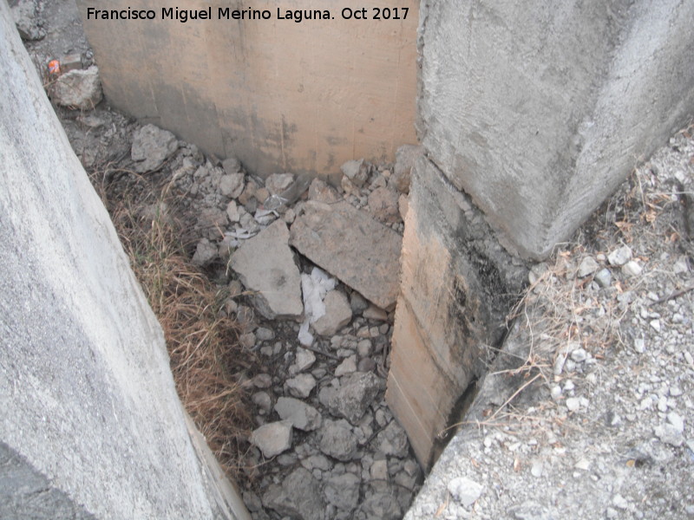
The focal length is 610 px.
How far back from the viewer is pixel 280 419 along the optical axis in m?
3.31

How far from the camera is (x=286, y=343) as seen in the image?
141 inches

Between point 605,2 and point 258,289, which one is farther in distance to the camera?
point 258,289

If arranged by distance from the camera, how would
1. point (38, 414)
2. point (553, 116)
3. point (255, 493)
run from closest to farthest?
point (38, 414)
point (553, 116)
point (255, 493)

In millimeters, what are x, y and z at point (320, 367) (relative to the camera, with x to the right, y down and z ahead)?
(-152, 619, 3492)

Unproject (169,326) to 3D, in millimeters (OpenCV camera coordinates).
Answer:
(-939, 351, 3227)

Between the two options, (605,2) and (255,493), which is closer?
(605,2)

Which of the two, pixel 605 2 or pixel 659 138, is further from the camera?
pixel 659 138

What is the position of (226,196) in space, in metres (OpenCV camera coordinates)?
(-0.81, -0.43, 4.13)

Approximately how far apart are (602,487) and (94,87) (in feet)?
13.2

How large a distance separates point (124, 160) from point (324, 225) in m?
1.51

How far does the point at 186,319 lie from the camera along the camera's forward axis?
3357 mm

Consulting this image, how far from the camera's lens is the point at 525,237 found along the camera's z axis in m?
1.86

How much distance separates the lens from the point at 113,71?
13.6 feet

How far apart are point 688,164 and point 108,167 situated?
11.4 feet

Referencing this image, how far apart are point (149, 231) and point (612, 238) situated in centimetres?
264

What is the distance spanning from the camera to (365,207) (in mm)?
3832

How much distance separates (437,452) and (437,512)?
1.28m

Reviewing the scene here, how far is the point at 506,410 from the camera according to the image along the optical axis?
1.73 metres

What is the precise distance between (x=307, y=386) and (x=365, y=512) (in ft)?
2.39

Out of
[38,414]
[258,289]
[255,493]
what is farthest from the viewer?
[258,289]

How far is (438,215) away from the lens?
7.39 feet

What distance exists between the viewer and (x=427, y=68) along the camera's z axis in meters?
1.97
